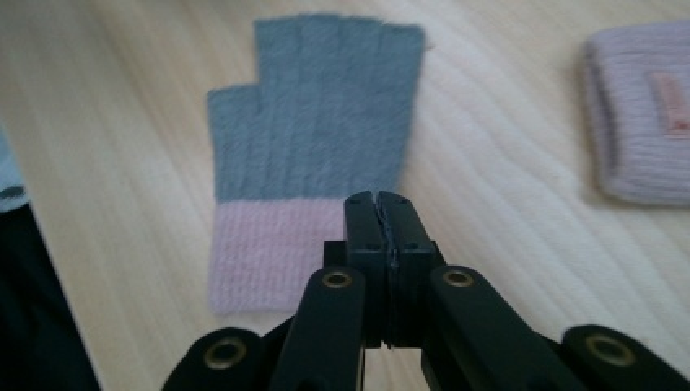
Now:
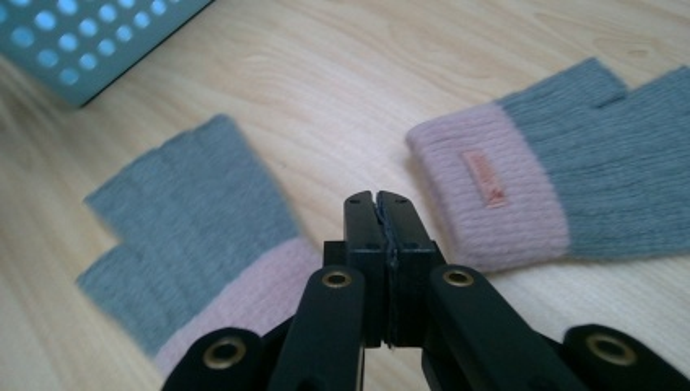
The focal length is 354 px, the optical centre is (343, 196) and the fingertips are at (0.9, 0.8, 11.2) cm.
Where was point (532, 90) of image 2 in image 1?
out of view
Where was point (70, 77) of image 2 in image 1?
out of view
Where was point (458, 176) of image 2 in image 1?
[640, 97]
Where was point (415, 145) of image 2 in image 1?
[597, 53]
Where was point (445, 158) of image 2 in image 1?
[630, 74]
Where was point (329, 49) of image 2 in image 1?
out of view
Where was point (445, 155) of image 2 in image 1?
[630, 70]
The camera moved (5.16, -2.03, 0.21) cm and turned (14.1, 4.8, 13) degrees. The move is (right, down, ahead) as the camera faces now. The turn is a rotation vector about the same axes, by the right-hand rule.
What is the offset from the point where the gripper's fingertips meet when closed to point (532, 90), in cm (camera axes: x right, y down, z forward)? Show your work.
Same point in image 1: out of view, so can't triangulate
Depth by eye: about 19.3 cm
Right of the camera = (x - centre x) * depth / focal length = (532 - 343) * 19.3 / 354 = 10.3 cm
Down from the camera = (y - centre y) * depth / focal length = (90 - 196) * 19.3 / 354 = -5.8 cm
From the fingertips = (right, down, depth) - fingertips = (10.3, -5.8, 19.3) - (0.9, 0.8, 11.2) = (9.4, -6.6, 8.1) cm
If I closed now, would that point be between the fingertips? no
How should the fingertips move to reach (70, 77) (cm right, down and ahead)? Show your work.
Same point in image 1: out of view, so can't triangulate
Depth by eye: about 22.4 cm
Right of the camera = (x - centre x) * depth / focal length = (70 - 343) * 22.4 / 354 = -17.3 cm
Down from the camera = (y - centre y) * depth / focal length = (77 - 196) * 22.4 / 354 = -7.5 cm
From the fingertips = (right, down, depth) - fingertips = (-17.3, -7.5, 22.4) - (0.9, 0.8, 11.2) = (-18.2, -8.3, 11.2) cm
If I closed now, would that point be between the fingertips? no
